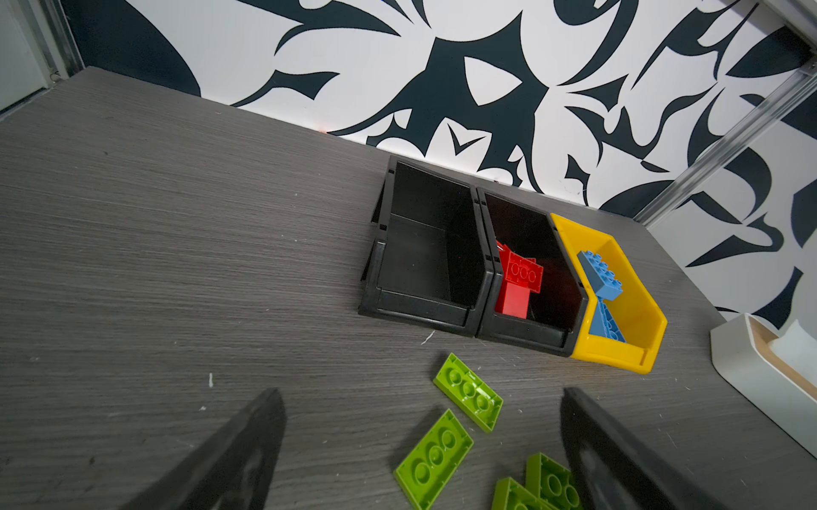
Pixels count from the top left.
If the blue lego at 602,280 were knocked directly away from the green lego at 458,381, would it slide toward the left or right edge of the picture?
right
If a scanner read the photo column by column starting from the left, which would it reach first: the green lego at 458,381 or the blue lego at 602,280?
the green lego
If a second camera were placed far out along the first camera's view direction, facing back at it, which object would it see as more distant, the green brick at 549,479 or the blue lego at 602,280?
the green brick
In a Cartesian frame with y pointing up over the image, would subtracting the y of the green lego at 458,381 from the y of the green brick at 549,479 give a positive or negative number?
negative
